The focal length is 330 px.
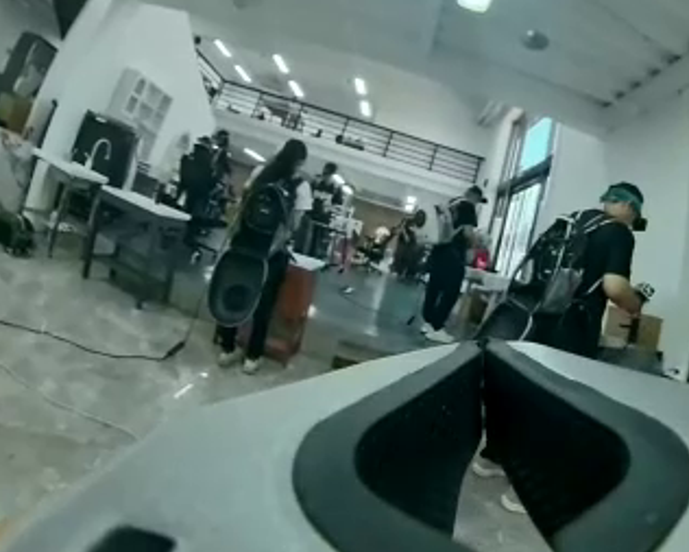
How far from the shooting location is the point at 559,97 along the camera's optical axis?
2210mm

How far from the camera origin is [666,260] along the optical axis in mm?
1470

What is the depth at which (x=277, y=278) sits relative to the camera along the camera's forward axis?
2.328m

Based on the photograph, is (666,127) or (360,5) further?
(360,5)

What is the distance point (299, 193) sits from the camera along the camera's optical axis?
2166mm

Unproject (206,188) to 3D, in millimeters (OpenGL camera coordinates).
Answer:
(-1456, 820, -3468)

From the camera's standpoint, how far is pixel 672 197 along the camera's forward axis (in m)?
1.414

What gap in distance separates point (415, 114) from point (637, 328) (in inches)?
162.59

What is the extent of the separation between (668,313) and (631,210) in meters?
0.911

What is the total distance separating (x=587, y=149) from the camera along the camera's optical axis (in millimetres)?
2551

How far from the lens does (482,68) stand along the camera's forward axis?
229.5cm

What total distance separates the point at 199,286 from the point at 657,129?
393.1 centimetres

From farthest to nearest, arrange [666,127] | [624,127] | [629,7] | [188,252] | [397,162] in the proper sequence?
[397,162] → [188,252] → [624,127] → [666,127] → [629,7]

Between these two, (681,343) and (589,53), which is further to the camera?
(589,53)

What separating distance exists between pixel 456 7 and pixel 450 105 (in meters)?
2.716

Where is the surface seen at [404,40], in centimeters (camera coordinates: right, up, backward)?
(39.0, 200.5, -236.9)

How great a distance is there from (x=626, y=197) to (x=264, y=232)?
202.0 cm

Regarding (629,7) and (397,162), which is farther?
(397,162)

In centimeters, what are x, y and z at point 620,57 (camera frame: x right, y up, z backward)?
(193.5, 154.3, -146.4)

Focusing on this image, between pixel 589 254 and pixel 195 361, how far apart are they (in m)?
2.318

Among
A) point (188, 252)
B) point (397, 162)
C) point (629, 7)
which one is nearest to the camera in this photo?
point (629, 7)

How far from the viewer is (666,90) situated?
1.342m

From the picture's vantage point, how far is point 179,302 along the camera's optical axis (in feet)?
9.832
